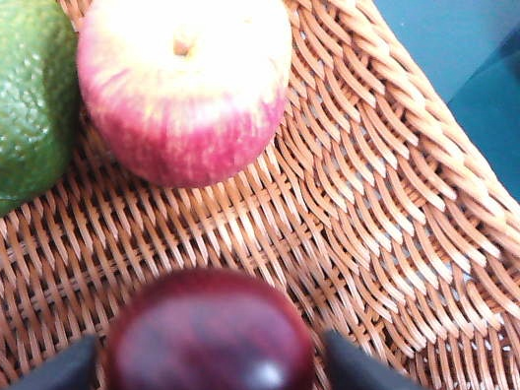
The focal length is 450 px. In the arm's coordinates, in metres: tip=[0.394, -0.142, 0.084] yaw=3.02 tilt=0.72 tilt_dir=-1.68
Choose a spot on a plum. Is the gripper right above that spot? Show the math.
Plum: at (210, 378)
Where the gripper would land: (215, 344)
Gap right in the image ~ -0.002 m
Gap up in the image ~ -0.009 m
Image right, in the arm's axes = (cos(yaw), sin(yaw)) = (cos(3.02), sin(3.02)) = (-0.993, 0.121)
Image up, in the arm's axes = (-sin(yaw), cos(yaw)) = (-0.121, -0.993)
Move = gap right * image right + gap up * image up = -0.002 * (-0.993, 0.121) + (-0.009) * (-0.121, -0.993) = (0.003, 0.009) m
Target = tip + move = (0.394, -0.142) + (0.003, 0.009) = (0.397, -0.133) m
Distance to move = sqrt(0.003**2 + 0.009**2) = 0.009 m
Lined up (within 0.02 m)? 0.009 < 0.02, so yes
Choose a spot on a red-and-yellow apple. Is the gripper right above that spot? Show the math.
Red-and-yellow apple: at (186, 89)
Where the gripper would land: (215, 344)
Gap right in the image ~ -0.007 m
Gap up in the image ~ 0.068 m
Image right, in the arm's axes = (cos(yaw), sin(yaw)) = (cos(3.02), sin(3.02)) = (-0.993, 0.121)
Image up, in the arm's axes = (-sin(yaw), cos(yaw)) = (-0.121, -0.993)
Move = gap right * image right + gap up * image up = -0.007 * (-0.993, 0.121) + 0.068 * (-0.121, -0.993) = (-0.001, -0.068) m
Target = tip + move = (0.394, -0.142) + (-0.001, -0.068) = (0.393, -0.210) m
Distance to move = sqrt((-0.001)**2 + (-0.068)**2) = 0.068 m
Lined up (within 0.02 m)? 0.068 >= 0.02, so no
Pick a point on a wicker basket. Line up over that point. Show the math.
Wicker basket: at (382, 247)
Where the gripper would land: (215, 344)
Gap right in the image ~ 0.061 m
Gap up in the image ~ 0.038 m
Image right, in the arm's axes = (cos(yaw), sin(yaw)) = (cos(3.02), sin(3.02)) = (-0.993, 0.121)
Image up, in the arm's axes = (-sin(yaw), cos(yaw)) = (-0.121, -0.993)
Move = gap right * image right + gap up * image up = 0.061 * (-0.993, 0.121) + 0.038 * (-0.121, -0.993) = (-0.065, -0.030) m
Target = tip + move = (0.394, -0.142) + (-0.065, -0.030) = (0.329, -0.172) m
Distance to move = sqrt((-0.065)**2 + (-0.030)**2) = 0.072 m
Lined up before the move (within 0.02 m)? 0.072 >= 0.02, so no
